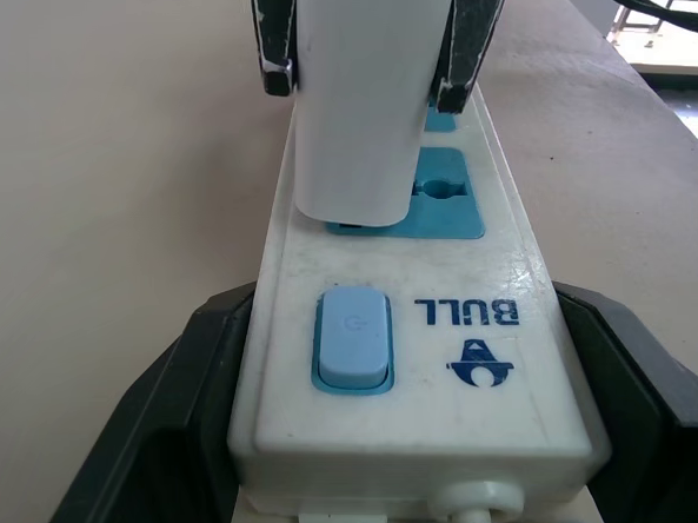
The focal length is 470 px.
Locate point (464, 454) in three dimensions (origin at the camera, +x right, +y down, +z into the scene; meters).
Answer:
(0.017, 0.028, 0.068)

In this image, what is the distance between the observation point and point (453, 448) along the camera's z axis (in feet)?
0.22

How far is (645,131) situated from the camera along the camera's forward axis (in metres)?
0.19

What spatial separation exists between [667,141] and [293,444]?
0.19m

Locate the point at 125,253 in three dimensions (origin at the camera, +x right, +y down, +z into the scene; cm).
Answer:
(-6.3, -0.2, 13.2)

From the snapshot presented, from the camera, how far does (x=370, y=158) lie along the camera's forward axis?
8.4 cm

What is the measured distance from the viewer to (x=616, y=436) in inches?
2.63

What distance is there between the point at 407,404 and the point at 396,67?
0.169ft

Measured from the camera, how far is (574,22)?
260mm

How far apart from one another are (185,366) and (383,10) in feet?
0.19

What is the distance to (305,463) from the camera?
67mm

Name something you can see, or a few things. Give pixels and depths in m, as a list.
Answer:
- power strip (493, 245): 0.095 m
- charger (359, 116): 0.076 m
- blue switch (354, 339): 0.075 m

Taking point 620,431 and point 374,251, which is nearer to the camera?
point 620,431

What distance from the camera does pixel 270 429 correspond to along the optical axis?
6.7 cm

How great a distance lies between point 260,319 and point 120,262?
0.226 ft

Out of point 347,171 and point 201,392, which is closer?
point 201,392

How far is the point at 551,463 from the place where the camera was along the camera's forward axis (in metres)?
0.07

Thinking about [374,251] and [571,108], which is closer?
[374,251]
